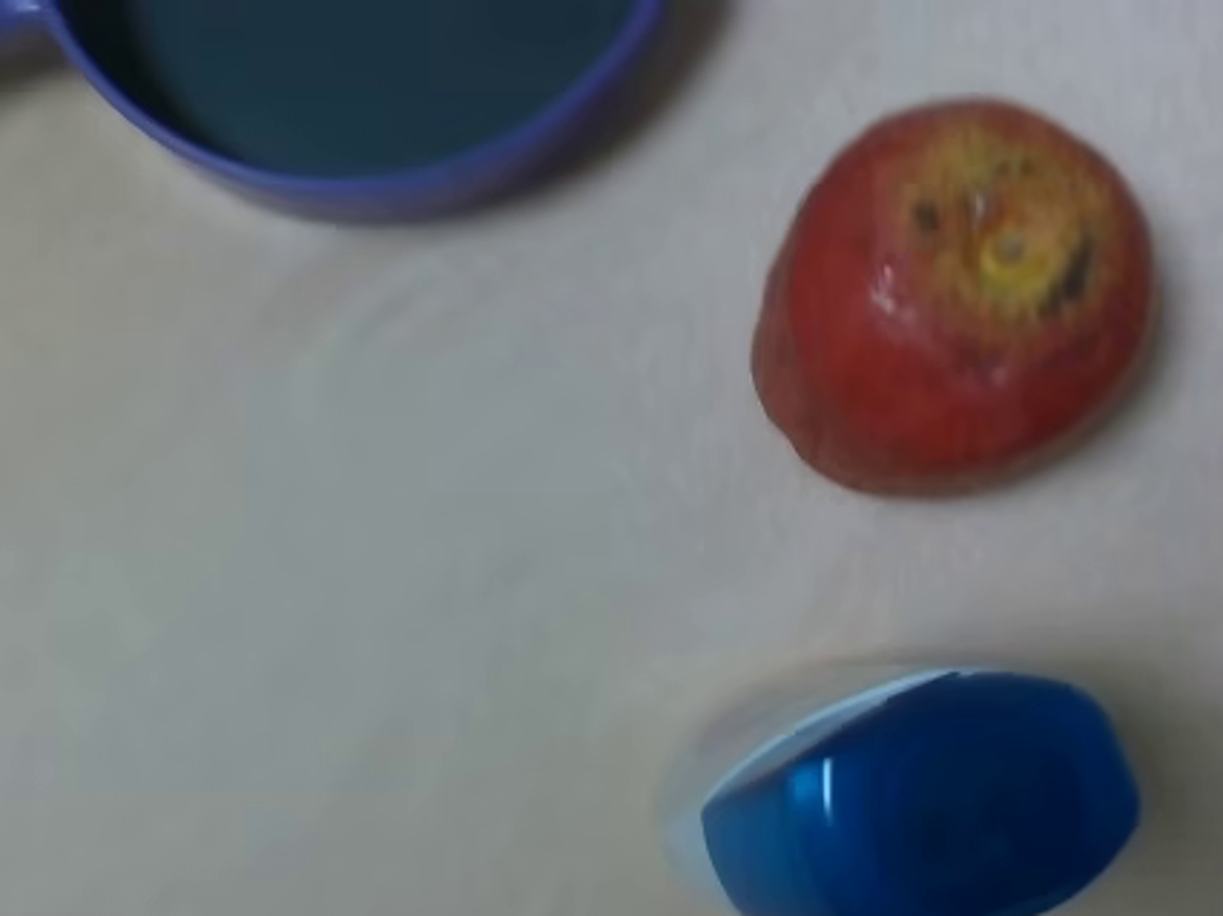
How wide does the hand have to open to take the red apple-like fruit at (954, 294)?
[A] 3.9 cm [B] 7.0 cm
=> [B]
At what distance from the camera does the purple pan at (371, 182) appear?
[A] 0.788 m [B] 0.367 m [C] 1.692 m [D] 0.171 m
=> [B]
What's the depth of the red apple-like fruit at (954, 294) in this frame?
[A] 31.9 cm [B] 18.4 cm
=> [A]
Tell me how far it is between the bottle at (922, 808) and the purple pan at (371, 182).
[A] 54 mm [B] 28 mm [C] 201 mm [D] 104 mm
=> [C]
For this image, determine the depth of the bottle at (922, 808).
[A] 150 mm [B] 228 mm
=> [B]
